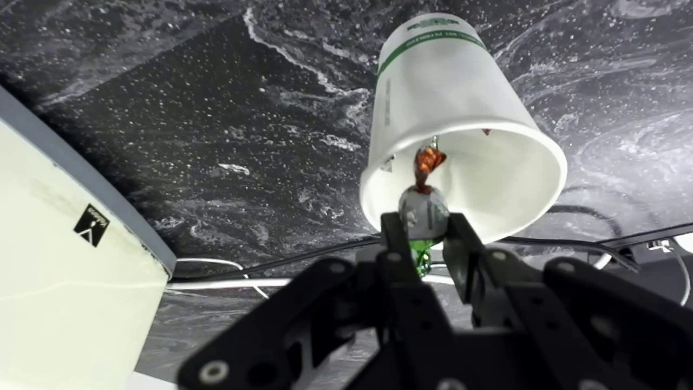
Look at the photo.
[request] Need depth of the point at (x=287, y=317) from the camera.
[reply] Maybe 9.8 cm.
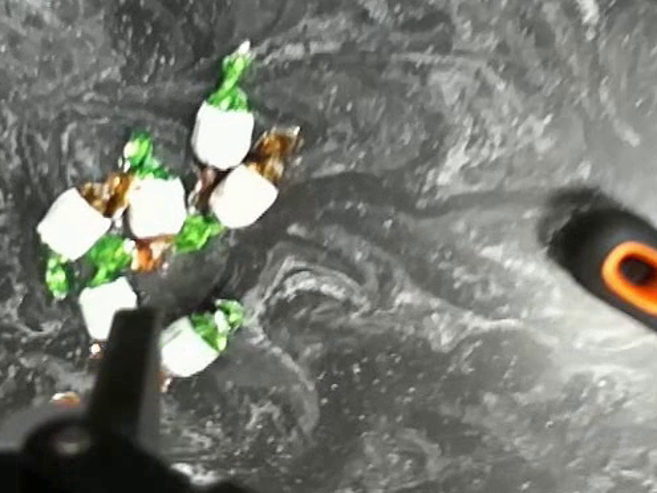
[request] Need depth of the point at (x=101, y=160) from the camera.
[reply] Maybe 35.7 cm.
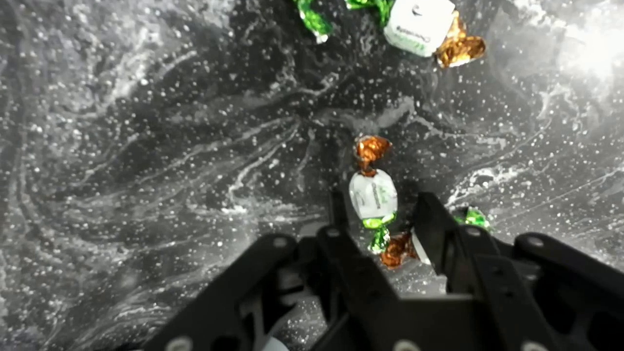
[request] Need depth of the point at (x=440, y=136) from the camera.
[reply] Maybe 16.1 cm.
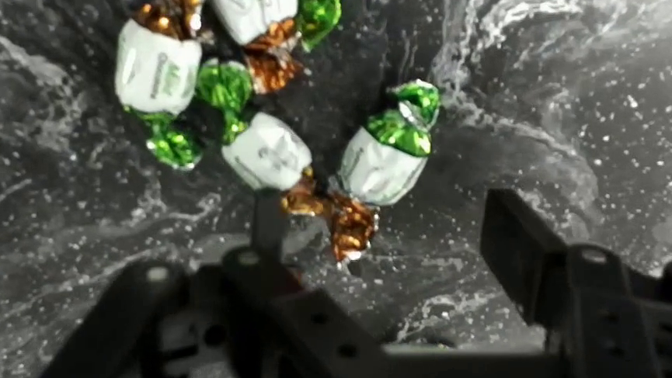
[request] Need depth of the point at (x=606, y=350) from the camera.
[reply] Maybe 9.3 cm.
